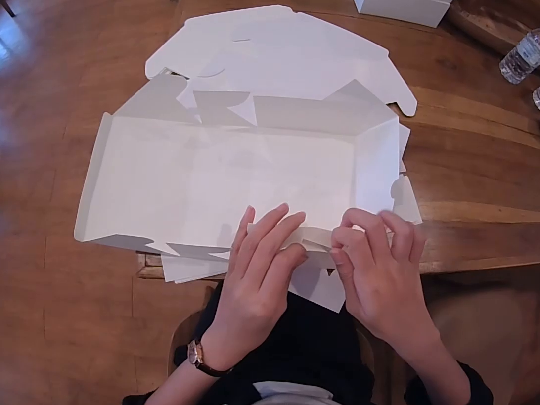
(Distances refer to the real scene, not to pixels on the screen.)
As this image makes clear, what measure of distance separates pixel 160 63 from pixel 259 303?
13.93 inches

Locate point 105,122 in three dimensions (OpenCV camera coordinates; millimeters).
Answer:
(-201, -100, 325)

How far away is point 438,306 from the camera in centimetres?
71.2

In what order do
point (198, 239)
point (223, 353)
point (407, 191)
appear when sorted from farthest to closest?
1. point (407, 191)
2. point (198, 239)
3. point (223, 353)

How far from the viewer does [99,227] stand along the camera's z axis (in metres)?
0.303

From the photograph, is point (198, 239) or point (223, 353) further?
point (198, 239)

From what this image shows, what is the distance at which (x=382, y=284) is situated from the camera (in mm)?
246

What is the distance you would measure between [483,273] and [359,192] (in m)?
0.760

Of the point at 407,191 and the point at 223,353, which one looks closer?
the point at 223,353

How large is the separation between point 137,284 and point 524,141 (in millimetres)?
1202

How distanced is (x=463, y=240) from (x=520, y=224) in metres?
0.133

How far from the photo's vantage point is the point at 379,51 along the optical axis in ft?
1.359

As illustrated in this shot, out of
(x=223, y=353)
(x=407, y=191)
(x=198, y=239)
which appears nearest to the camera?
(x=223, y=353)

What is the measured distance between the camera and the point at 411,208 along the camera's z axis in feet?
1.142

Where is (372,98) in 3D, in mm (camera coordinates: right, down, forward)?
(104, -108, 289)

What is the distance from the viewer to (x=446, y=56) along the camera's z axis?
43.4 centimetres

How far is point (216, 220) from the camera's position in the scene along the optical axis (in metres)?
0.329

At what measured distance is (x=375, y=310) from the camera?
0.249 meters

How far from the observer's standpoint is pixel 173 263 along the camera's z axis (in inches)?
12.35

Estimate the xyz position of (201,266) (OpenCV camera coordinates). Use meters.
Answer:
(-0.073, 0.068, 0.314)

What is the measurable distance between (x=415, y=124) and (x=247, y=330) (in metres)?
0.345

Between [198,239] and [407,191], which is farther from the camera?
[407,191]

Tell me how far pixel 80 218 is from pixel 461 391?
493 millimetres
